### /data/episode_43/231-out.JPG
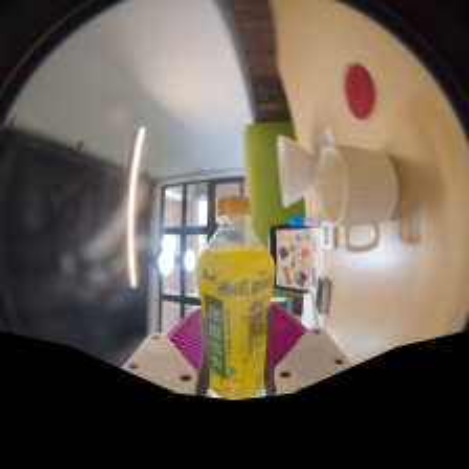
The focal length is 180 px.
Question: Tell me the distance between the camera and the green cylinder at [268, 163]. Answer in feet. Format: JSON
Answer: {"value_ft": 4.2}

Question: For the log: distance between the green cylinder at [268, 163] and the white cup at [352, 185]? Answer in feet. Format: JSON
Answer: {"value_ft": 4.1}

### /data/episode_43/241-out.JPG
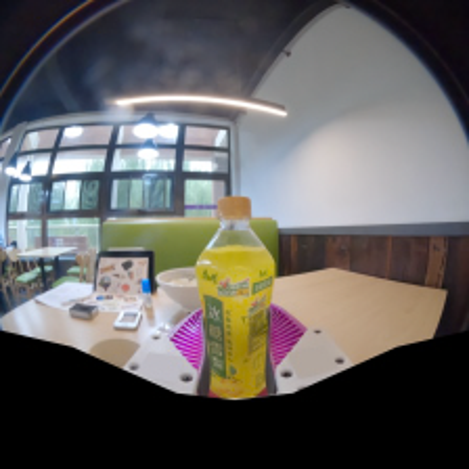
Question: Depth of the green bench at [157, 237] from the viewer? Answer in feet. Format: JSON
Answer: {"value_ft": 3.9}

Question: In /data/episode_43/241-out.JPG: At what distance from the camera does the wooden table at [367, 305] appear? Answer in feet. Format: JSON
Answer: {"value_ft": 1.3}

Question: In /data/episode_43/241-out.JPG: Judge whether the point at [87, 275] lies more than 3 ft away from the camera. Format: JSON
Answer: {"value": true}

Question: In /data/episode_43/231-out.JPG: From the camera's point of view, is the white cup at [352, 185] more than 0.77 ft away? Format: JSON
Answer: {"value": false}

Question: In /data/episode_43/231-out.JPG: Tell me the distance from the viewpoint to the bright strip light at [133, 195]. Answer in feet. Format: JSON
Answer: {"value_ft": 3.8}

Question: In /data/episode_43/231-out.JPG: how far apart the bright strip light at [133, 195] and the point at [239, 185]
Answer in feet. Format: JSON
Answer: {"value_ft": 7.7}

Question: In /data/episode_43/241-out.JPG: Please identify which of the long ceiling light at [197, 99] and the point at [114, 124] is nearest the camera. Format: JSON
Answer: {"value": "long ceiling light at [197, 99]"}

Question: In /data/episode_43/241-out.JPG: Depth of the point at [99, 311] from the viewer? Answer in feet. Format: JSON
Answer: {"value_ft": 1.2}

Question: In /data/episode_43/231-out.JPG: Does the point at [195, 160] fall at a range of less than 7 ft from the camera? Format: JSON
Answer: {"value": false}

